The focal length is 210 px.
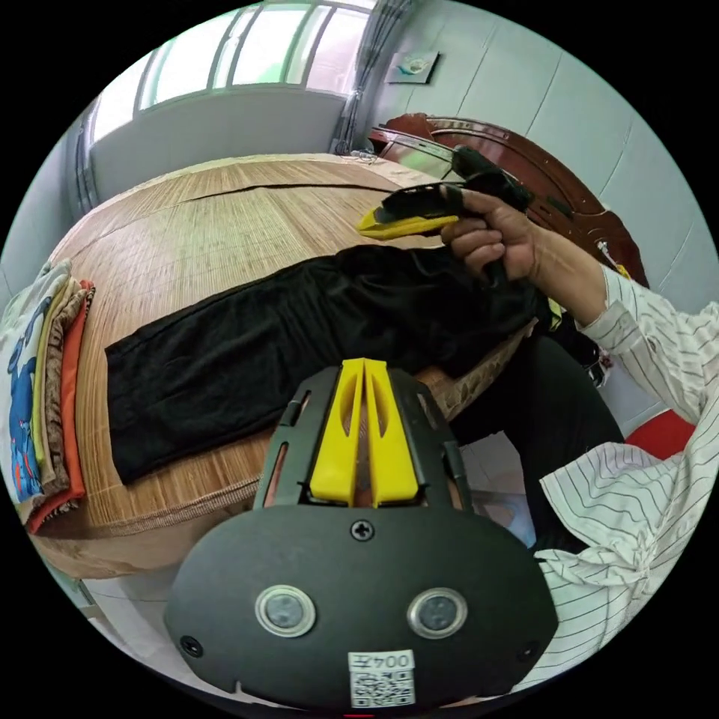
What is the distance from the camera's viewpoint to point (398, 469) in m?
0.068

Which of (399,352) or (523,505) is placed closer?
(399,352)

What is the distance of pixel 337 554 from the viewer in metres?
0.040

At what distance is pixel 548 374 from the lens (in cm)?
38.6

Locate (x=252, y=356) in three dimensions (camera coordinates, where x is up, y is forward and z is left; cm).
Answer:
(1.1, 24.8, 14.4)

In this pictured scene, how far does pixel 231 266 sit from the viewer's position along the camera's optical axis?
1.078ft

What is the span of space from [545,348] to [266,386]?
0.618 meters

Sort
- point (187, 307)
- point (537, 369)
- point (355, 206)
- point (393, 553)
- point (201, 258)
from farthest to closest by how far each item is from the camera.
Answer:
point (355, 206) → point (537, 369) → point (201, 258) → point (187, 307) → point (393, 553)

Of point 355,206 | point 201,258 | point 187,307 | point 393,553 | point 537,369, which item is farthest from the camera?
point 355,206

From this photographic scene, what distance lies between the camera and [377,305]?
313mm

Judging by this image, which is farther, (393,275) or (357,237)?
(357,237)

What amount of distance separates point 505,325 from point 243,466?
20.54 inches

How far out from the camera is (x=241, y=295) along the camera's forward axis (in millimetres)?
289

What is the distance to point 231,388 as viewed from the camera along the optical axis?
0.222m

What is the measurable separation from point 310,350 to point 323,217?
18.46 inches

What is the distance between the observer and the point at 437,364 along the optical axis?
311 mm

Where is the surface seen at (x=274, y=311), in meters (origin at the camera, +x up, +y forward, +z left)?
(0.079, 0.288, 0.132)

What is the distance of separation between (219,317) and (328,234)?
1.126 ft

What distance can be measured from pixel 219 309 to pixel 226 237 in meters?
0.259

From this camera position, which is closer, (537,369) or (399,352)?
(399,352)

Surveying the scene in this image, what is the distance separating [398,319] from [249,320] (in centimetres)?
21.7

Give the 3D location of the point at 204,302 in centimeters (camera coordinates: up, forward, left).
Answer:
(9.9, 26.6, 25.1)

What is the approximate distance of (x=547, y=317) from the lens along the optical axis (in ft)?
1.841
